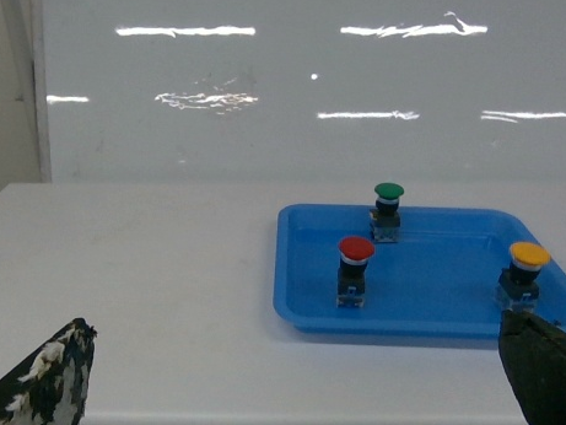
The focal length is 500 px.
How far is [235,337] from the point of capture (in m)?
0.508

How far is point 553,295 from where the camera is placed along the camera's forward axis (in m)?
0.556

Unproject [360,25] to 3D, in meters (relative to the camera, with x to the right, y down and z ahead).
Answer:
(0.128, -0.313, 0.834)

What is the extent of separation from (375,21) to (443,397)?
2.037 ft

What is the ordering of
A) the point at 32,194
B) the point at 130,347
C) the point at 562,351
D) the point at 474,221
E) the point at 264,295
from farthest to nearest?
the point at 32,194, the point at 474,221, the point at 264,295, the point at 130,347, the point at 562,351

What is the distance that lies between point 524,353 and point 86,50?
2.874 feet

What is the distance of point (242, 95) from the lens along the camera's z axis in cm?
84.7

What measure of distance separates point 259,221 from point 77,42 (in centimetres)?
44.6

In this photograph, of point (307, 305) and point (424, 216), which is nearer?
point (307, 305)

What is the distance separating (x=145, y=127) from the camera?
0.849 m

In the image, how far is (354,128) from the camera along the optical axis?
862 mm

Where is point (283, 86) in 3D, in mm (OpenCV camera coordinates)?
(-1, -215, 847)

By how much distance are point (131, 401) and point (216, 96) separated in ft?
1.822

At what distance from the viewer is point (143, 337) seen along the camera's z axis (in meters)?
0.503

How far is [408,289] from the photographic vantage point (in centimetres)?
58.3

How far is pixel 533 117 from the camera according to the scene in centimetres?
87.0

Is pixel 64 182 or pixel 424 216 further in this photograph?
pixel 64 182

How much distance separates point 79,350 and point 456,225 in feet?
2.196

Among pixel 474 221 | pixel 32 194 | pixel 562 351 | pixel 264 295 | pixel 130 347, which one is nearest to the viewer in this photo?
pixel 562 351

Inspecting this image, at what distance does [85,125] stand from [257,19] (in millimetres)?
347

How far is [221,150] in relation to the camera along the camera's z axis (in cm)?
86.1

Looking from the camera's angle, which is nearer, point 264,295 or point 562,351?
point 562,351

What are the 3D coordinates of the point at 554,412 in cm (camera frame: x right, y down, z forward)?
(4.7, 3.5, 8.7)
